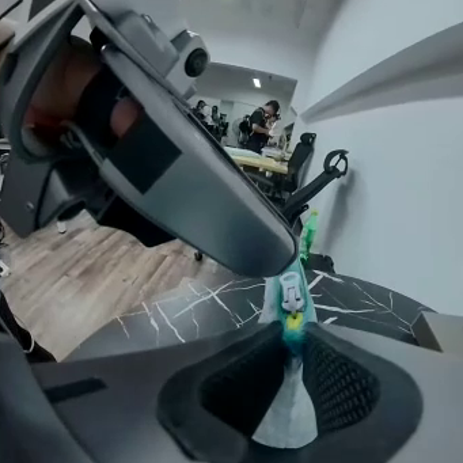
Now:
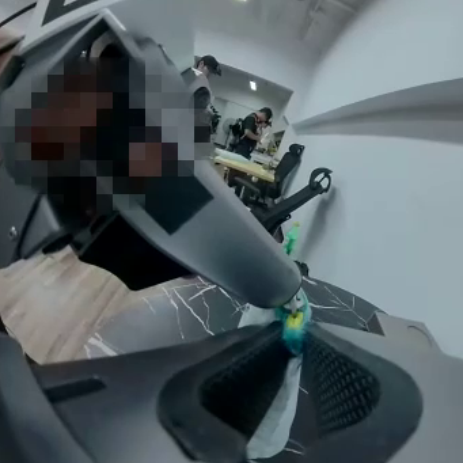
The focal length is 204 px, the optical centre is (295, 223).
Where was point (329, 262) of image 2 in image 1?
[355, 253]
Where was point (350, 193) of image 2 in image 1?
[369, 175]
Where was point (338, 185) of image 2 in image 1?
[356, 167]
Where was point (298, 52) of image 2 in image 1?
[296, 40]
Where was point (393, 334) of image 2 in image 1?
[444, 335]
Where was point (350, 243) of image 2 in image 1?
[378, 229]
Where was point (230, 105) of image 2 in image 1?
[237, 105]
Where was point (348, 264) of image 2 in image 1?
[377, 252]
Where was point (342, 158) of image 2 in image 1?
[356, 138]
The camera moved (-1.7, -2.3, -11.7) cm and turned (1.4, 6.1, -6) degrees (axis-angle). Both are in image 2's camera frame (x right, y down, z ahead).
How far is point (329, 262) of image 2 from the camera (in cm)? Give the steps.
In image 1: (355, 253)
Lens distortion: small
Corrected for the turn = (355, 253) rotated by (-1.4, -6.1, 6) degrees = (329, 262)
Shift in x = 329 - 329 = 0 px, too small to triangulate
Depth: about 121.2 cm
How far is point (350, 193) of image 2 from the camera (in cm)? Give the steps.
In image 1: (369, 175)
Lens distortion: small
Corrected for the turn = (369, 175) rotated by (-1.4, -6.1, 6) degrees = (349, 188)
Shift in y = 188 - 193 = -5 px, too small to triangulate
Depth: about 122.1 cm
